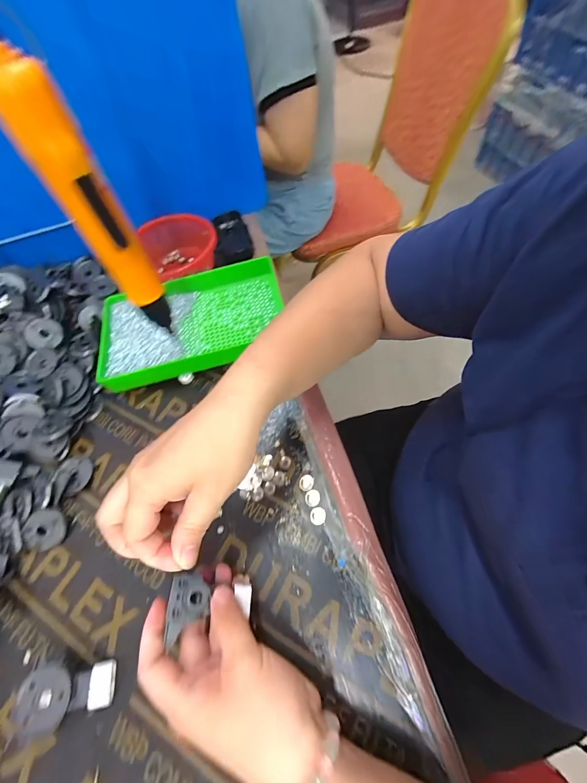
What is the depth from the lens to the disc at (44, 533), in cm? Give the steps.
Opposite edges: (21, 530), (67, 530)
Actual span across the view ≈ 4.9 cm
Apparent span = 67 - 21 = 46 px
Focal length ≈ 320 px
Depth = focal length × actual span / apparent span = 320 × 4.9 / 46 = 34.1 cm
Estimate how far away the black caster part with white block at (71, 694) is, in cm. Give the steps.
Opposite edges: (13, 710), (116, 675)
Actual span across the view ≈ 9.0 cm
Apparent span = √((116 - 13)² + (710 - 675)²) = 109 px
Depth = focal length × actual span / apparent span = 320 × 9.0 / 109 = 26.4 cm
